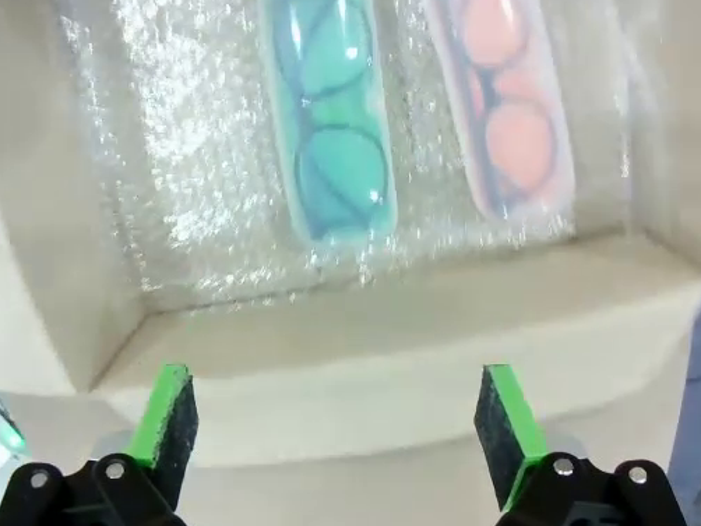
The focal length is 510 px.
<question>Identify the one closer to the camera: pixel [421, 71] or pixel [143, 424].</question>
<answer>pixel [143, 424]</answer>
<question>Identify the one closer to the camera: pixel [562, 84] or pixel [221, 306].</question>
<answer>pixel [562, 84]</answer>
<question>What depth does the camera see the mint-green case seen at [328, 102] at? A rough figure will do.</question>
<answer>254 mm</answer>
